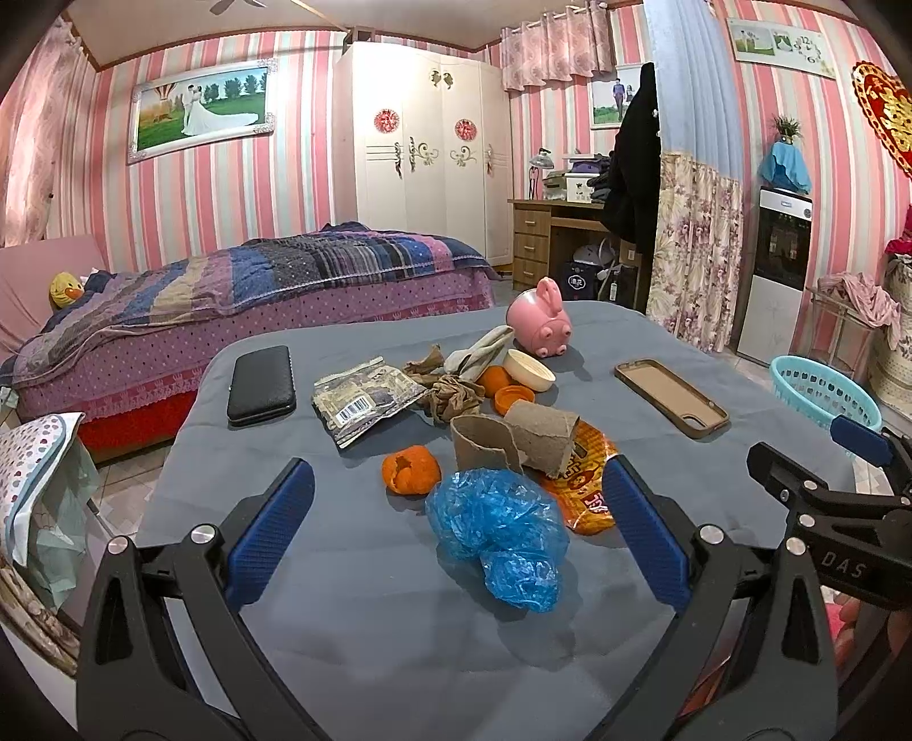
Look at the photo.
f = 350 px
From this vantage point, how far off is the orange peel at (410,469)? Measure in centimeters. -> ~24.4 centimeters
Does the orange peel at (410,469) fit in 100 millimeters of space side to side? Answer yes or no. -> yes
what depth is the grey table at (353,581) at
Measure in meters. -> ~0.178 meters
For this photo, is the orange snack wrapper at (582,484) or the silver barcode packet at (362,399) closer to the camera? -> the orange snack wrapper
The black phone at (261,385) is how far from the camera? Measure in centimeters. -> ~36.1 centimeters
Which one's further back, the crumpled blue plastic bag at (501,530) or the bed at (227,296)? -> the bed
